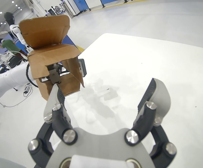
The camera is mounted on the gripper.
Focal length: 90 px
How far is the surface at x=117, y=87 from where the picture was taken? Use a full sentence.
Seen from the camera, the surface at x=117, y=87 lies at a depth of 404 mm.

How far is the carton at pixel x=52, y=60 from where the picture was taken? Use a full sentence.
Seen from the camera, the carton at pixel x=52, y=60 lies at a depth of 124 mm.

How far is the surface at x=165, y=33 from where the picture was taken? Use a full sentence.
Seen from the camera, the surface at x=165, y=33 lies at a depth of 1363 mm.

How far is the surface at x=144, y=140 from where the picture was taken? Use a full sentence.
Seen from the camera, the surface at x=144, y=140 lies at a depth of 265 mm.

How far is the surface at x=193, y=50 from where the picture was taken? Use a full sentence.
Seen from the camera, the surface at x=193, y=50 lies at a depth of 341 mm.

How far is the surface at x=93, y=34 from where the picture was taken? Use a full sentence.
Seen from the camera, the surface at x=93, y=34 lies at a depth of 2566 mm.

Which is the closer of the two, the surface at x=137, y=22 or the surface at x=186, y=72? Use a full sentence.
Depth-wise, of the surface at x=137, y=22 and the surface at x=186, y=72, the nearer is the surface at x=186, y=72.

